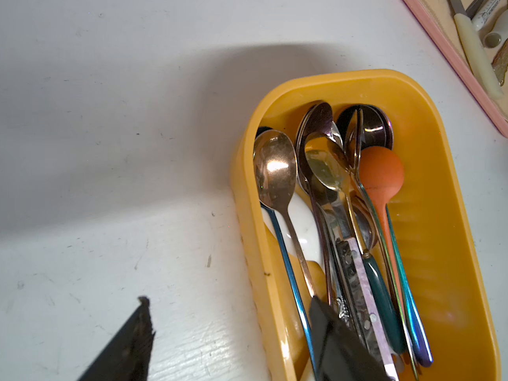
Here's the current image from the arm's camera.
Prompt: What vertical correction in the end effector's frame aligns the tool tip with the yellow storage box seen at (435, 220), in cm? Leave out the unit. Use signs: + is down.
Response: 4.2

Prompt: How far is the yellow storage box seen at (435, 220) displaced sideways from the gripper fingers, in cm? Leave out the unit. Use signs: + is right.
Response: 16.1

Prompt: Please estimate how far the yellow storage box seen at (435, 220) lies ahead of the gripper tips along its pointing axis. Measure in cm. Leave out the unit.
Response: 10.4

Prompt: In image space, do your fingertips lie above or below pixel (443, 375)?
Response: above

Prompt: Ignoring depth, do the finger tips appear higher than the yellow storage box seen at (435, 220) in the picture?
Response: no

